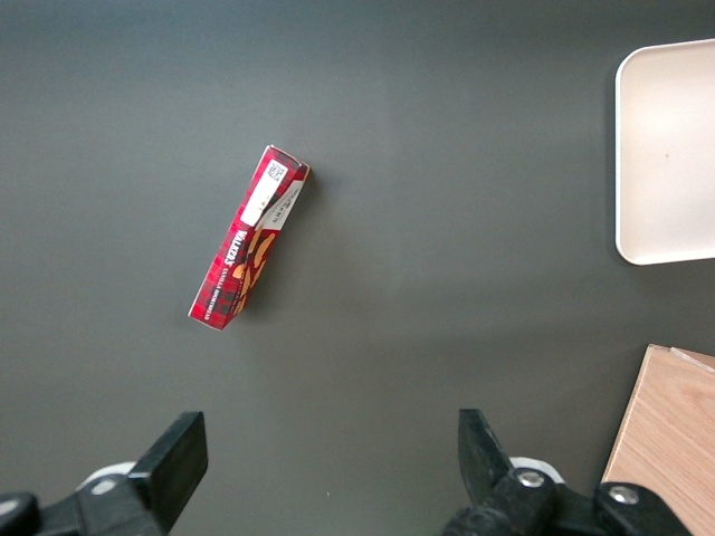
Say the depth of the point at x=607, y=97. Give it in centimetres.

53.4cm or so.

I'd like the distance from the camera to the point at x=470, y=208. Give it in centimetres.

Approximately 55.8cm.

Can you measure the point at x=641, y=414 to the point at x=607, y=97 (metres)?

Roughly 0.410m.

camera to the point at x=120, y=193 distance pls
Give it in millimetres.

554mm from the camera.

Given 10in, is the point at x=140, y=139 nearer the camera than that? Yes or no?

no

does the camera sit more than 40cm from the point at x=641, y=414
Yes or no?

yes

